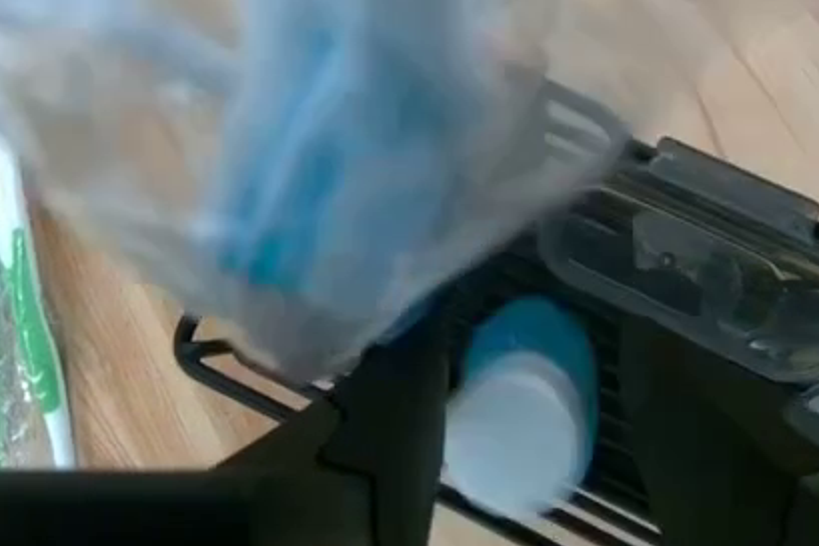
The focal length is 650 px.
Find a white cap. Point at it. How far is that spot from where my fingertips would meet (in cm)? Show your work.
Where the fingertips would meet: at (536, 341), depth ≈ 10.9 cm
White cap: at (519, 429), depth ≈ 8.6 cm
Ahead = object depth - fingertip depth = 8.6 - 10.9 = -2.3 cm
Right of the fingertips ≈ -0.4 cm
Down from the fingertips ≈ 0.8 cm
Straight-line distance = sqrt(ahead^2 + right^2 + down^2) = sqrt((-2.3)^2 + (-0.4)^2 + 0.8^2) = 2.5 cm
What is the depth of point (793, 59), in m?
0.200
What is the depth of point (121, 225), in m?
0.218
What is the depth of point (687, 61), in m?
0.203
